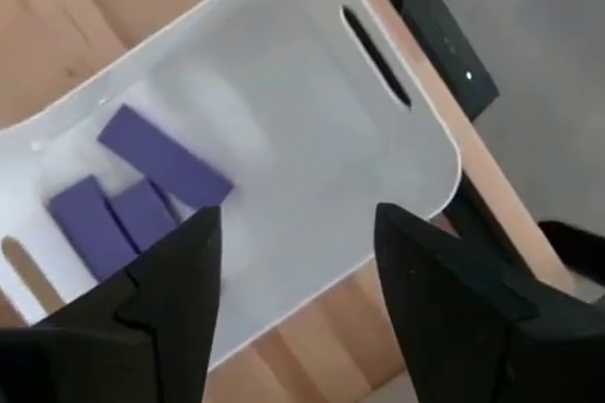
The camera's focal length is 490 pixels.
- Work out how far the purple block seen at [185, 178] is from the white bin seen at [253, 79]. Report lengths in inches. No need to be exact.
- ~3 in.
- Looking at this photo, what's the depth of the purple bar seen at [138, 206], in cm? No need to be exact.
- ~27 cm.
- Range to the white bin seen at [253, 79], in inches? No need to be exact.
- ~11 in.
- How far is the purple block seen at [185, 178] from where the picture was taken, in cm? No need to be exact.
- ~27 cm.
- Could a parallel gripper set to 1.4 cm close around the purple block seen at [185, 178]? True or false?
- False.
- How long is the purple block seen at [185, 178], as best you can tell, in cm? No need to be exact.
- ~7 cm.
